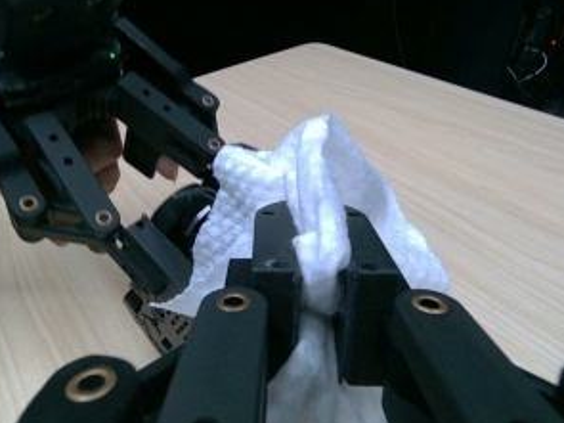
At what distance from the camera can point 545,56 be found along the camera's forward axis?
5.290 ft

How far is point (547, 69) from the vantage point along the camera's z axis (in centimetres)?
164.8

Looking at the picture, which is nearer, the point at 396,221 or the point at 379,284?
the point at 379,284

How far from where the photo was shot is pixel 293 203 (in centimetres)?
9.4

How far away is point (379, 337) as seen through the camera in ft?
0.254

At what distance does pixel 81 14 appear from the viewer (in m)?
0.136

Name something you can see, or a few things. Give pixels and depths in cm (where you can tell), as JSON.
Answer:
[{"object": "white wipe", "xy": [329, 167]}, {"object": "car", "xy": [176, 213], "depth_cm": 14.5}]

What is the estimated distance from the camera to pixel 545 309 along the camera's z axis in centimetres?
26.3

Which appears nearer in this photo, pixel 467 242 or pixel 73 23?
pixel 73 23

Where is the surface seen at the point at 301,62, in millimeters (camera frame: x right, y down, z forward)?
(28, -221, 611)

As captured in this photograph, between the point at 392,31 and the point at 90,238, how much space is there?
5.254 feet

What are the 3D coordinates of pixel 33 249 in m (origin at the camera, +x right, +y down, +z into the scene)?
(-0.188, 0.029, 0.305)

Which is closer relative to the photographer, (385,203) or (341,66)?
(385,203)

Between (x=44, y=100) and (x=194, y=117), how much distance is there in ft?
0.183

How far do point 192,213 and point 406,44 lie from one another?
165.8 centimetres

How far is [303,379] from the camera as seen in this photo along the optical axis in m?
0.079

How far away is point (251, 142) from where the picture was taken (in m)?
0.427

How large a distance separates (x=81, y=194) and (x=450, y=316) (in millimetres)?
112
